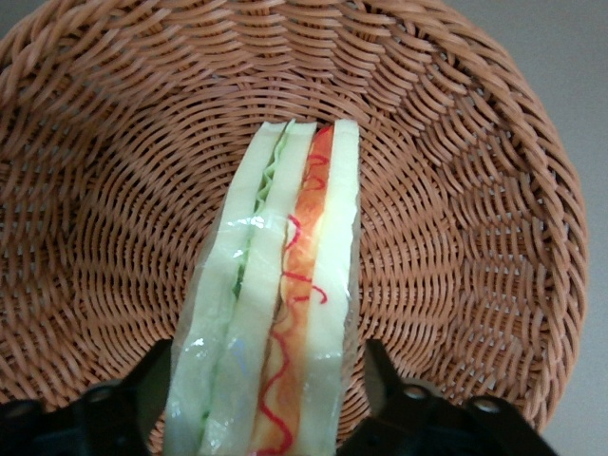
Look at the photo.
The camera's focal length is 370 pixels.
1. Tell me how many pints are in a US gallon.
There are 8 pints in a US gallon.
2. Straight-line distance, the basket at pixel column 114, row 190 to pixel column 58, row 436? In cm, please. Number only.
13.3
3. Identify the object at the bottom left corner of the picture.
It is a black gripper finger.
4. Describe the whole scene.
A sandwich-like item in clear plastic wrap, with pale layers, a green frilly strip and an orange-red filling, lies in a round brown wicker basket. Two black gripper fingers reach in from the bottom edge on either side of it. The basket rests on a plain grey surface.
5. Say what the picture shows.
The picture shows a plastic-wrapped, sandwich-like item in a woven basket between the black fingers of a gripper.
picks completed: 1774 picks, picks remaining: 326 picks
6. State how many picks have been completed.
1774 picks
7. Is pixel column 401, row 368 or pixel column 465, row 93 the nearer one?
pixel column 465, row 93
